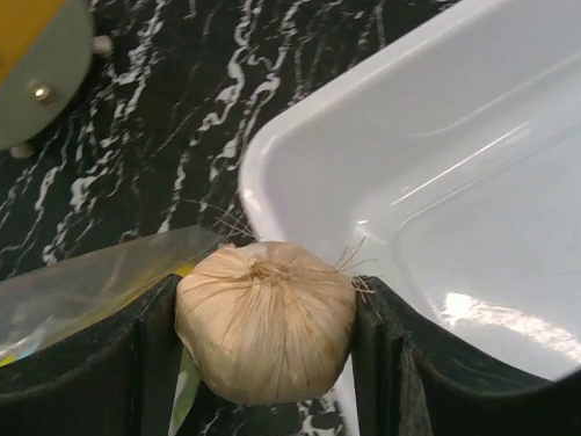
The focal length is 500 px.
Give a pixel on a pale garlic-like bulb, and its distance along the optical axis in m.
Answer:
(263,319), 0.117 m

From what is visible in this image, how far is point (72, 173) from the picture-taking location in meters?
0.571

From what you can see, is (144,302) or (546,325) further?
(546,325)

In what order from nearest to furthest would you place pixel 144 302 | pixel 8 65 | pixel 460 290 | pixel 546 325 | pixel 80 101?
pixel 144 302, pixel 546 325, pixel 460 290, pixel 8 65, pixel 80 101

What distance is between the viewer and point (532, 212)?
1.255 feet

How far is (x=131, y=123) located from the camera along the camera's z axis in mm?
556

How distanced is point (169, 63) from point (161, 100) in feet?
0.145

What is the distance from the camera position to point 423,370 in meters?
0.075

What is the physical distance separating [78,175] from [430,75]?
41.1cm

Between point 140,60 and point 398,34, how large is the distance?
0.953ft

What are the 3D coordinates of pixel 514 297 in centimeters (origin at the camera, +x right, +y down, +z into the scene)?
(16.8, 6.0, 37.3)

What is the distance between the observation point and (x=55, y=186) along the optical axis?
57.6cm

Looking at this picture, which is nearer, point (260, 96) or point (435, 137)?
point (435, 137)

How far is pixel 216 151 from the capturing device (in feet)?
1.659

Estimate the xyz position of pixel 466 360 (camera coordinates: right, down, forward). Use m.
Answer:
(0.029, 0.023, 0.081)

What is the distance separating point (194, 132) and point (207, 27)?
0.403 ft

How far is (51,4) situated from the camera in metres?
0.491

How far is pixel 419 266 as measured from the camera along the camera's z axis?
40.5 cm
